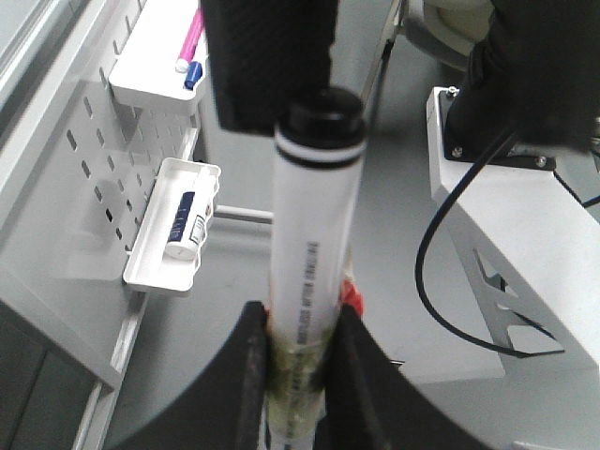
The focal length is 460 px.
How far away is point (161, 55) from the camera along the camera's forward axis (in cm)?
50.6

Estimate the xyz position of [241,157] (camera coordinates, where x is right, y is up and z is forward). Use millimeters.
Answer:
(-172, 141, 1340)

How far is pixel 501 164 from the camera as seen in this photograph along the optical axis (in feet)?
1.270

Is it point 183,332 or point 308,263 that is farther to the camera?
point 183,332

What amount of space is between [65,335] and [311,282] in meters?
0.405

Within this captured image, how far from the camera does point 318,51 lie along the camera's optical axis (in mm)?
74

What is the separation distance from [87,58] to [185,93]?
0.341 feet

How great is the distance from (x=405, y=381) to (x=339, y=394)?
0.015m

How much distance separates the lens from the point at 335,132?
0.073m

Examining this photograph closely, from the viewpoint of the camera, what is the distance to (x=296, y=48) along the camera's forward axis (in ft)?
0.243

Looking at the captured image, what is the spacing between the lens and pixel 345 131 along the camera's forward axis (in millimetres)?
73

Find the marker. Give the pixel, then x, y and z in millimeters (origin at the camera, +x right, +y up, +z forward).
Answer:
(315, 216), at (3, -2, 80)

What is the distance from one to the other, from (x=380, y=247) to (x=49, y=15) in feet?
3.254

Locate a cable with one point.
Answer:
(422, 265)

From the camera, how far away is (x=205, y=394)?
74 millimetres

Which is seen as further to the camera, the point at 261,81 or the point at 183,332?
the point at 183,332

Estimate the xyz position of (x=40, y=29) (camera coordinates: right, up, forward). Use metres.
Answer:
(-0.177, 0.121, 0.318)

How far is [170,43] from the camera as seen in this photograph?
0.518m

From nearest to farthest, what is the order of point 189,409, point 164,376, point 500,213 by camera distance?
point 189,409 < point 500,213 < point 164,376
